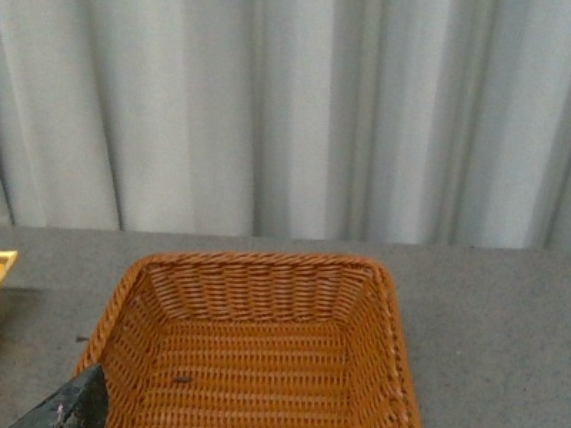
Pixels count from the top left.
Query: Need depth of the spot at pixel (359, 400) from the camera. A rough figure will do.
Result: Looks like 44 centimeters.
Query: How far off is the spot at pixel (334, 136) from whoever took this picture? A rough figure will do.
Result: 67 centimeters, roughly.
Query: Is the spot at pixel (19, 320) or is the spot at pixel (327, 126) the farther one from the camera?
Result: The spot at pixel (327, 126) is further.
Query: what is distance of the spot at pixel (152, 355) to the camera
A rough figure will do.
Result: 49 centimeters.
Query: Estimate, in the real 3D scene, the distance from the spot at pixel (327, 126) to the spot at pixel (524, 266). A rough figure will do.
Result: I'd say 29 centimeters.
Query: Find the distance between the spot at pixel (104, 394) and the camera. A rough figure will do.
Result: Depth: 10 centimeters.
